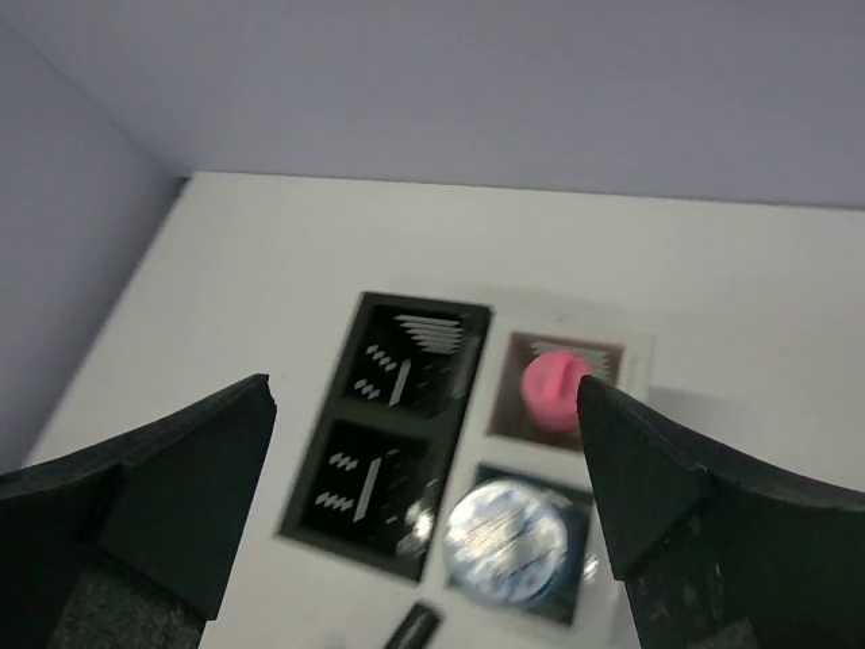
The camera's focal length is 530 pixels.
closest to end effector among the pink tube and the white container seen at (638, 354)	the pink tube
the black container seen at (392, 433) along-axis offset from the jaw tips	92 millimeters
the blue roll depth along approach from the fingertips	7 millimeters
